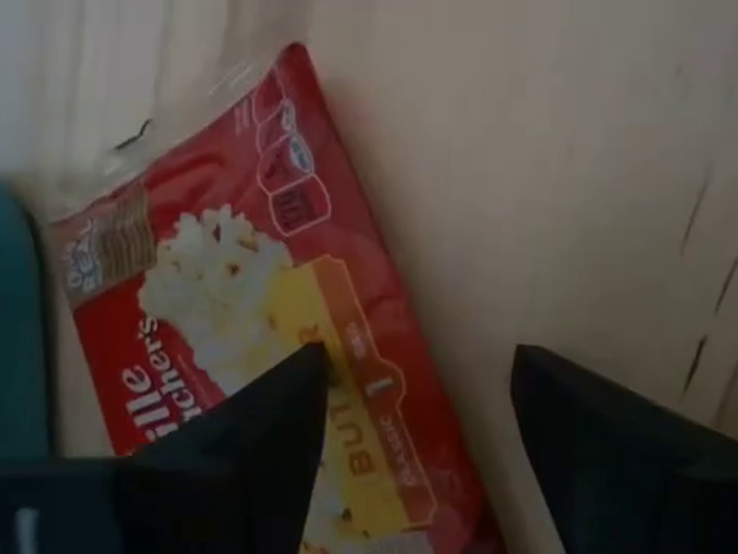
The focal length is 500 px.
How far is the popcorn bags at <255, 308> from the end of the gripper fingers?
(A) 67 millimetres
(B) 42 millimetres
(C) 166 millimetres
(D) 105 millimetres
(B)
